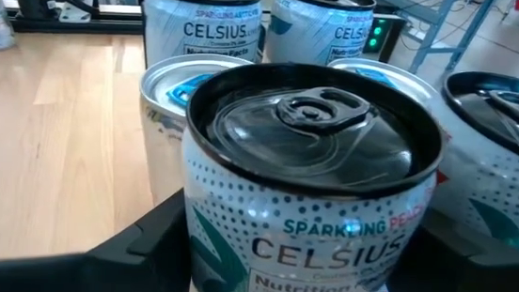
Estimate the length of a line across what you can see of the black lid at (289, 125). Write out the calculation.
Real size ~ 5.8 cm
Edges: (189, 105), (440, 155)
Apparent size = sqrt((440 - 189)**2 + (155 - 105)**2) = 256 px
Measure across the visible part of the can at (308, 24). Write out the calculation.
Real size ~ 5.5 cm
Edges: (270, 18), (369, 34)
Apparent size = sqrt((369 - 270)**2 + (34 - 18)**2) = 100 px
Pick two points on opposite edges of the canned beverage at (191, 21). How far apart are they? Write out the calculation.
Real size ~ 5.4 cm
Edges: (144, 23), (259, 19)
Apparent size = sqrt((259 - 144)**2 + (23 - 19)**2) = 115 px
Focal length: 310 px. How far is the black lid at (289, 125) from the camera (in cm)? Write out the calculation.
Distance from the camera = focal length * real size / apparent size = 310 * 5.8 / 256 = 7.0 cm
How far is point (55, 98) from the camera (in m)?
0.402
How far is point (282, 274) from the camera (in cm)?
6.5
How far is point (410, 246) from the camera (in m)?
0.076
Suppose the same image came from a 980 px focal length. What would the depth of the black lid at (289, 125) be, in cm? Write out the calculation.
Distance from the camera = focal length * real size / apparent size = 980 * 5.8 / 256 = 22.2 cm
